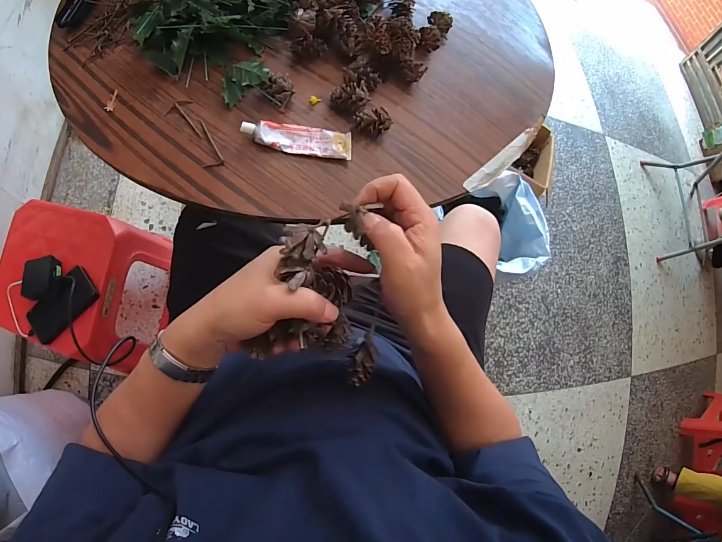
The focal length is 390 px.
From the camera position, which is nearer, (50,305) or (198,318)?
(198,318)

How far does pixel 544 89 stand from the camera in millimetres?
507

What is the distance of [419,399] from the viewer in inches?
14.78

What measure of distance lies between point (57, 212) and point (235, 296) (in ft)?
1.832

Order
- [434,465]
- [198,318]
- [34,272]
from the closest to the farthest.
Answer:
1. [198,318]
2. [434,465]
3. [34,272]

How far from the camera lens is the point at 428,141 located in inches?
17.52

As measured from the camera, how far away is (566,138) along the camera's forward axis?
1.410 metres

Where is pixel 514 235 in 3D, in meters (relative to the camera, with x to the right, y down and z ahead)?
(0.423, -0.089, 0.992)

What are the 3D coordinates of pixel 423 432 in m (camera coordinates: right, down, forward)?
(0.067, 0.162, 0.363)

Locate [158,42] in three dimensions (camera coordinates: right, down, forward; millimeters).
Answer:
(-242, -285, 368)

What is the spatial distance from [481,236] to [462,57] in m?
0.312

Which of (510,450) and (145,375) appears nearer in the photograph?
(145,375)

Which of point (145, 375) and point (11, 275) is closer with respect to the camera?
point (145, 375)

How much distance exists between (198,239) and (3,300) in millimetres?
450

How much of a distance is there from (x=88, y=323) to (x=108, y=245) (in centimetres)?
14.8

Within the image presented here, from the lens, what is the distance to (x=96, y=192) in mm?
1007

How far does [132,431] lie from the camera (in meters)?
0.299

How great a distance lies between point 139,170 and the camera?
1.200 feet

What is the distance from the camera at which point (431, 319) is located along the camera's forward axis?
33.0cm

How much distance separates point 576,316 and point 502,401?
1.081 metres

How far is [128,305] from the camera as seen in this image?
0.975 meters

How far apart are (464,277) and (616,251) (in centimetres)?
116.3

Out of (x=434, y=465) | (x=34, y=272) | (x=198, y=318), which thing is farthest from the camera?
(x=34, y=272)
